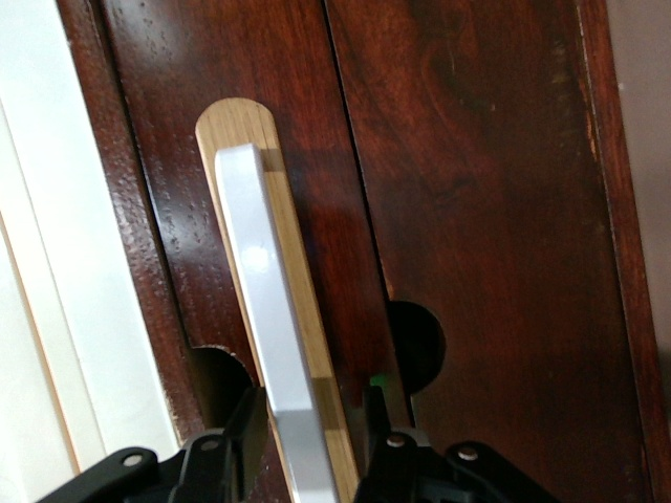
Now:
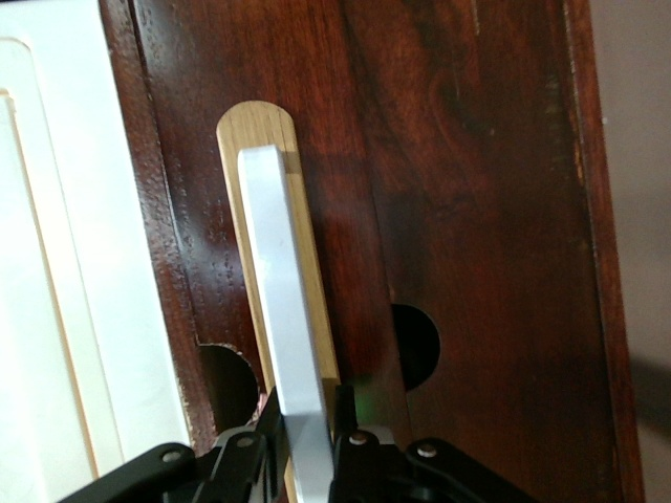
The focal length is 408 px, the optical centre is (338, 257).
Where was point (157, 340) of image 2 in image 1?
[141, 350]
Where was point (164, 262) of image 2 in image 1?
[142, 268]
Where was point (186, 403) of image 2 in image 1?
[175, 417]
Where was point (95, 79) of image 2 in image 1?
[56, 72]
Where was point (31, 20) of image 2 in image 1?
out of view
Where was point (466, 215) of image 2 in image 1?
[467, 200]
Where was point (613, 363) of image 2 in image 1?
[638, 354]
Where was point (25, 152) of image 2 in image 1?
out of view
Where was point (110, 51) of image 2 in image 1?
[70, 42]
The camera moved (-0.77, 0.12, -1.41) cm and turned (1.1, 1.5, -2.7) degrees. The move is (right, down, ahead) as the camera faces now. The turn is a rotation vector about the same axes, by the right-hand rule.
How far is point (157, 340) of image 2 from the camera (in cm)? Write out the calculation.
In image 1: (141, 350)
Lens distortion: small
With the camera's turn undone = (141, 350) rotated by (-1.1, -1.5, 2.7) degrees = (122, 350)
Disparity in x = 122 - 157 = -35 px
Pixels from centre = 122 - 338 = -216 px
Depth = (focal length × move right - pixels from centre × move ahead) / disparity = (408 × (-0.77) - (-216) × (-1.41)) / (-35) = (-314.16 - 304.56) / (-35) = -618.72 / (-35) = 17.7 cm
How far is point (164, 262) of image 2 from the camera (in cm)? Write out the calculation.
In image 1: (142, 268)
Lens distortion: small
With the camera's turn undone = (142, 268) rotated by (-1.1, -1.5, 2.7) degrees = (128, 266)
Disparity in x = 128 - 164 = -36 px
Pixels from centre = 128 - 338 = -210 px
Depth = (focal length × move right - pixels from centre × move ahead) / disparity = (408 × (-0.77) - (-210) × (-1.41)) / (-36) = (-314.16 - 296.1) / (-36) = -610.26 / (-36) = 17.0 cm
